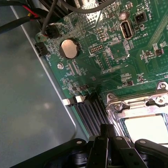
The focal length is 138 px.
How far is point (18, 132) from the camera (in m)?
0.126
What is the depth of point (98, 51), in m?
0.143
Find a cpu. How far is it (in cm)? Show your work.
Position in the image: (149, 128)
Edge pixels: (128, 133), (166, 128)
Span in the image = sqrt((166 - 128)^2 + (133 - 128)^2) = 38 px
Actual span ≈ 4.3 cm
Distance = focal length * actual span / span in the image = 138 * 4.3 / 38 = 15.6 cm
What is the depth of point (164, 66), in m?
0.126
